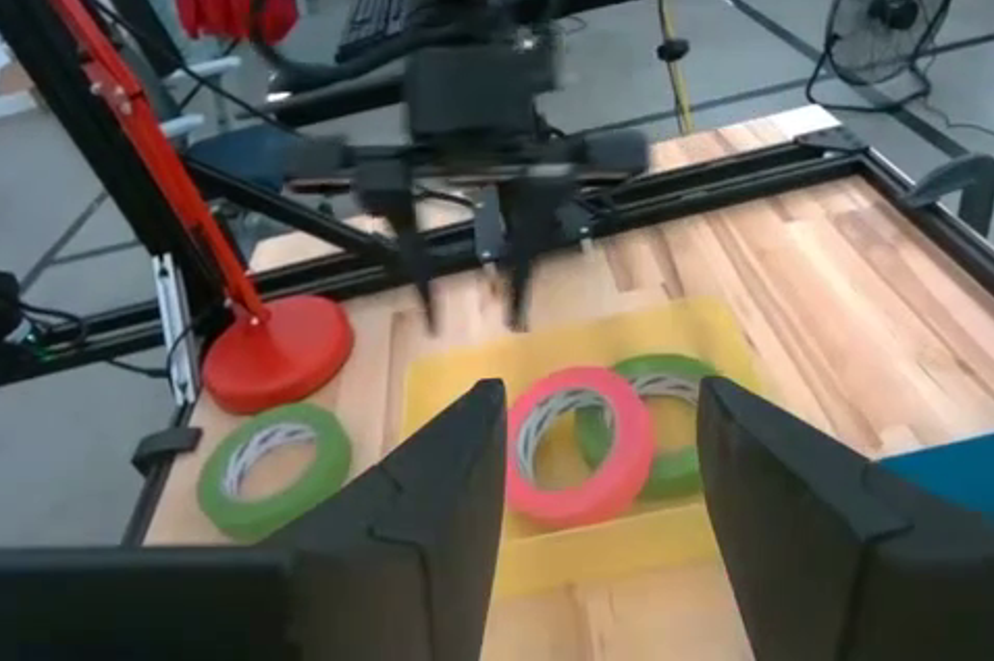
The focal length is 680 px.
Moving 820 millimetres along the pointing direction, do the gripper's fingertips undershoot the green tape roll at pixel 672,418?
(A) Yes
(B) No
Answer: B
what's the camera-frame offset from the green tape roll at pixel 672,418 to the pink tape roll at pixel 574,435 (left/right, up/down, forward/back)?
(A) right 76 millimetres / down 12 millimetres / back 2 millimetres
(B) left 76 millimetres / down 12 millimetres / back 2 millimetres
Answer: B
